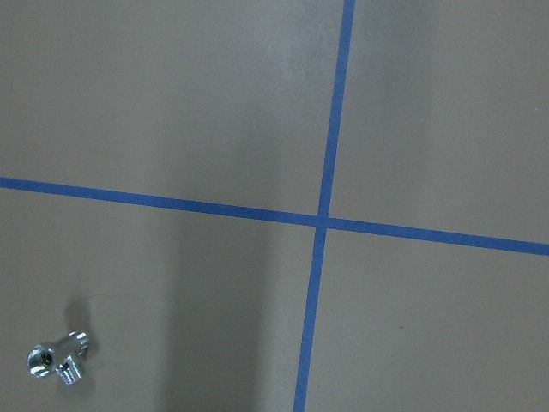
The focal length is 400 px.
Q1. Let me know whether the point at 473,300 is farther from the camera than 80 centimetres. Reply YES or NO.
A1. NO.

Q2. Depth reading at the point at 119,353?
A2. 37.0 centimetres.

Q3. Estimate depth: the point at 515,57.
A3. 35.8 centimetres.

